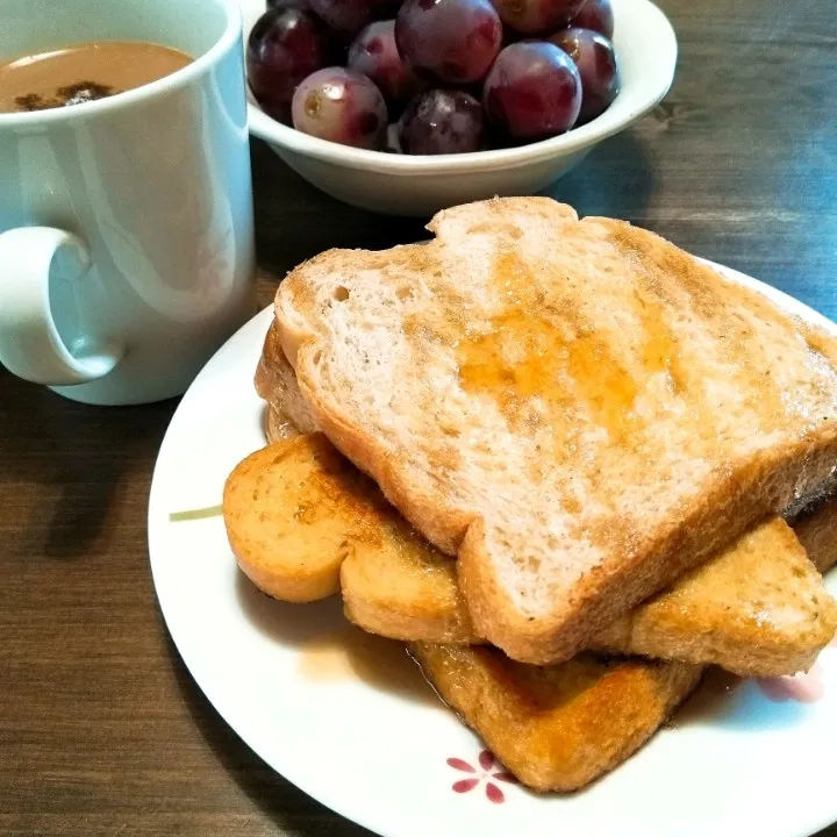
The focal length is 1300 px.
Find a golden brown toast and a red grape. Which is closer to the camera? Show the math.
Golden brown toast: pixel (557, 708), depth: about 26.0 cm
Red grape: pixel (283, 57), depth: about 37.0 cm
Comparison: 26.0 < 37.0
Closer: golden brown toast
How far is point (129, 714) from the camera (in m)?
0.280
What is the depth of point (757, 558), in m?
0.274
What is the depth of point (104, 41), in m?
0.330
